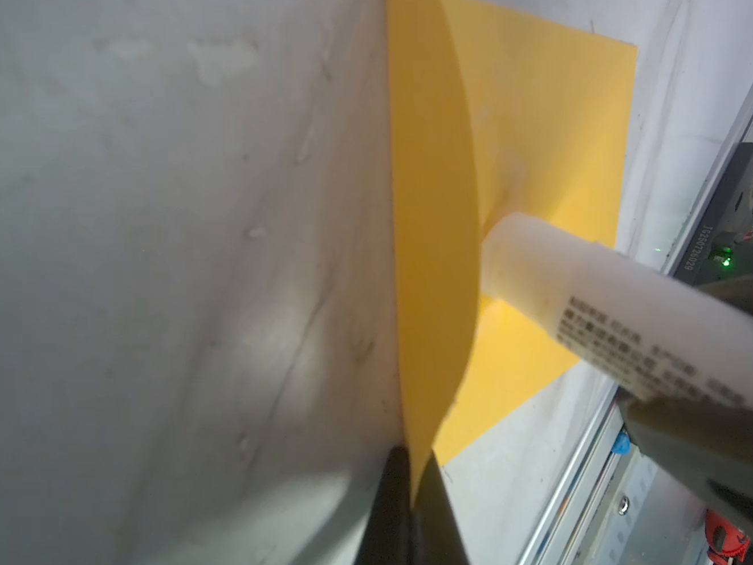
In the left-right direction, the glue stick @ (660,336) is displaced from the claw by 4.8 centimetres to the right.
